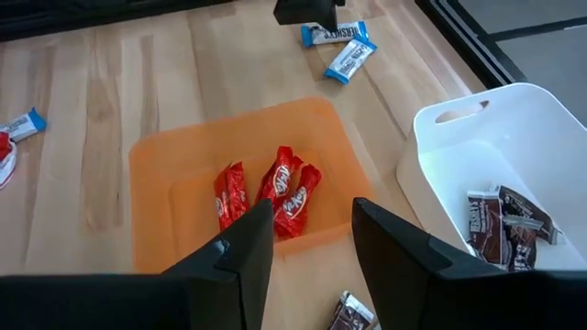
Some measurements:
### how far is the orange tray seen at (180,157) off the gripper centerline, left or right (mm)? Leave out the unit. Count right as positive.
-119

### Going 270 mm along the direction the fingers point: short of the red candy seen at (233,206) still? Yes or no?
No

### In order to align with the red candy seen at (233,206), should the arm translate left or right?
left

### Which direction, left or right, aligns the end effector with the white tray seen at (512,146)?
right

